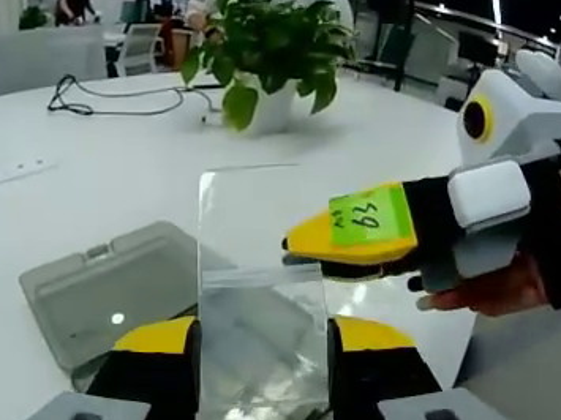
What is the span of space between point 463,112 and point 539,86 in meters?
0.056

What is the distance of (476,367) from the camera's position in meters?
0.247

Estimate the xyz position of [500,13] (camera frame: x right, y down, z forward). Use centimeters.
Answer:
(367.9, -304.7, 385.4)

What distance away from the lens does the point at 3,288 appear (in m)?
0.229

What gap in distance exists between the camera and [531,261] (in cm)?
14.1

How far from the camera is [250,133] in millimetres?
666

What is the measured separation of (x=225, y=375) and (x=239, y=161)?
1.541 ft

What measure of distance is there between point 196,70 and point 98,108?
30.4 centimetres

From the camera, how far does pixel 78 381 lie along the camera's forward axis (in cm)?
15.4

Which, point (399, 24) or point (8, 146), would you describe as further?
point (399, 24)

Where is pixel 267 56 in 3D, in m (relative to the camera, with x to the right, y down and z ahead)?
(-0.022, -0.289, 0.581)

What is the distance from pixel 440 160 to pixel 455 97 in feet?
15.145

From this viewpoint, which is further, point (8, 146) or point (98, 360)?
point (8, 146)

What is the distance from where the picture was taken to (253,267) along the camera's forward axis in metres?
0.131

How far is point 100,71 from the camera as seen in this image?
99.9 centimetres

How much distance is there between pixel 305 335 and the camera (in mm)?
113

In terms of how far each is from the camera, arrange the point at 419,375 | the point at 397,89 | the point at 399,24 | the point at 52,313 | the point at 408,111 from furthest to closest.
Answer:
the point at 397,89, the point at 399,24, the point at 408,111, the point at 52,313, the point at 419,375
